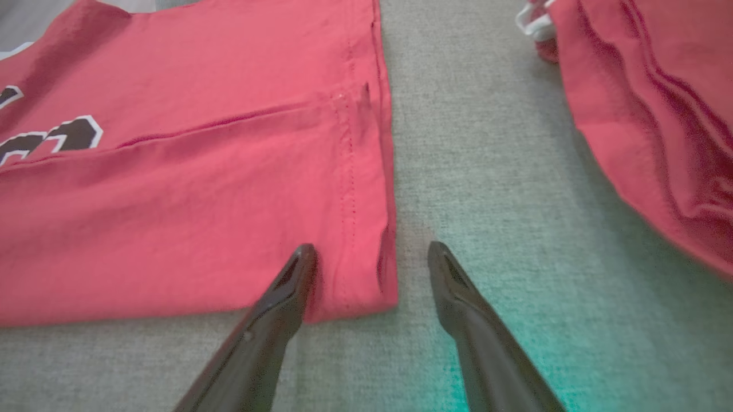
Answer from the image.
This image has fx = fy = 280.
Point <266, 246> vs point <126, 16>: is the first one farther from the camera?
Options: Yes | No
No
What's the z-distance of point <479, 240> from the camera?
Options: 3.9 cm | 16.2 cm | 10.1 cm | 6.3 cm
10.1 cm
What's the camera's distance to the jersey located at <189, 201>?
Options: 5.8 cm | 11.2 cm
11.2 cm
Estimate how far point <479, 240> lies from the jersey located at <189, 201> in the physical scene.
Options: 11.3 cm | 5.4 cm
11.3 cm
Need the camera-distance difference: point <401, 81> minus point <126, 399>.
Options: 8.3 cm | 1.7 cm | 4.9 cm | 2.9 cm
4.9 cm
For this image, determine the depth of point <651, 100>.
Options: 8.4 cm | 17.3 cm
8.4 cm
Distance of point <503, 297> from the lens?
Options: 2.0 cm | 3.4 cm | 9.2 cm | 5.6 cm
9.2 cm
